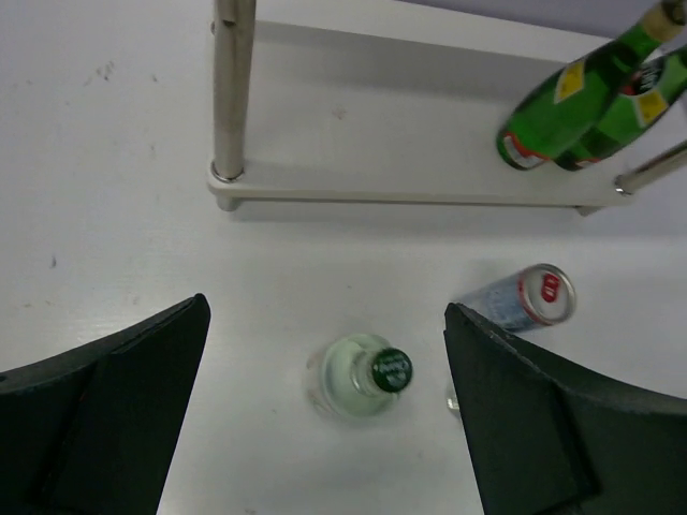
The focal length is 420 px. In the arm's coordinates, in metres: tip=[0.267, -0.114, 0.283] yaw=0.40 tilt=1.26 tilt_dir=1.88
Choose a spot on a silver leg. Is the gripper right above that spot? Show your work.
Silver leg: at (231, 87)
Spot straight below the gripper: (253, 376)
Error right in the image ≈ -0.046 m
Error up in the image ≈ 0.160 m
Image right, in the arm's axes = (cos(yaw), sin(yaw)) = (cos(0.40), sin(0.40)) = (0.921, 0.389)
Image up, in the arm's axes = (-sin(yaw), cos(yaw)) = (-0.389, 0.921)
Move = error right × image right + error up × image up = -0.046 × (0.921, 0.389) + 0.160 × (-0.389, 0.921) = (-0.105, 0.129) m
Goal = tip + move = (0.267, -0.114) + (-0.105, 0.129) = (0.162, 0.015) m
Distance to move = √((-0.105)² + 0.129²) = 0.166 m
Lined up (within 0.02 m)? 0.166 ≥ 0.02, so no
